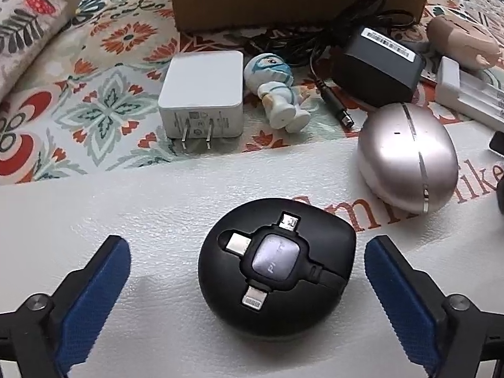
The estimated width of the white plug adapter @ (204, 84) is 43 mm.
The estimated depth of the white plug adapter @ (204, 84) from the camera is 162 mm.
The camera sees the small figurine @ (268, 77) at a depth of 165 mm.
